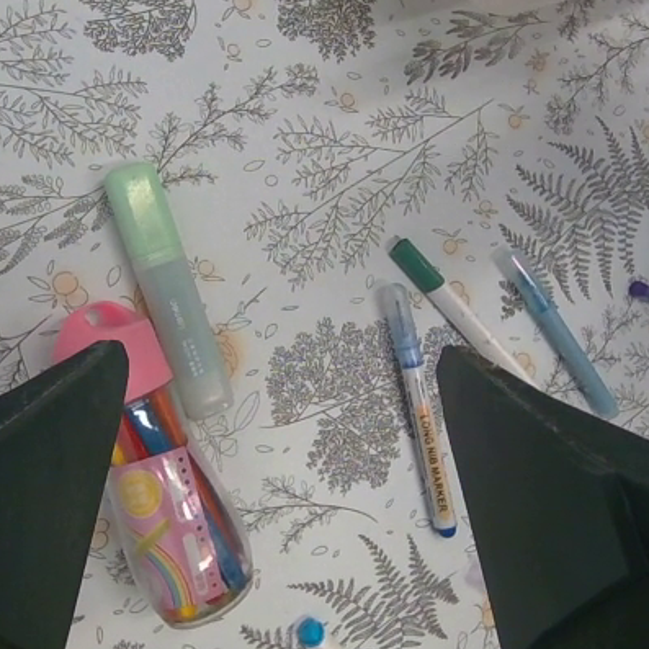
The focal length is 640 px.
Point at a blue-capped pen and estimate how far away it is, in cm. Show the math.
Location: (422, 406)
Opposite edges: (390, 285), (449, 536)
Apparent size = √((449 − 390)² + (536 − 285)²) = 258 px
Actual size ≈ 13.5 cm
Depth = focal length × actual size / apparent size = 640 × 13.5 / 258 = 33.5 cm
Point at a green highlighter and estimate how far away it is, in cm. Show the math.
Location: (165, 290)
Opposite edges: (124, 165), (212, 414)
Apparent size = √((212 − 124)² + (414 − 165)²) = 264 px
Actual size ≈ 11.6 cm
Depth = focal length × actual size / apparent size = 640 × 11.6 / 264 = 28.1 cm
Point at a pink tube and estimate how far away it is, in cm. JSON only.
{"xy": [161, 496], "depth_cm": 25.0}
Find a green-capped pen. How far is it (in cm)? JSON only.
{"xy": [455, 308], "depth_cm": 34.1}
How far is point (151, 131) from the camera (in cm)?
30.1
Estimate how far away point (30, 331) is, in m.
0.278
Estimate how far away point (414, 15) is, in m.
0.354
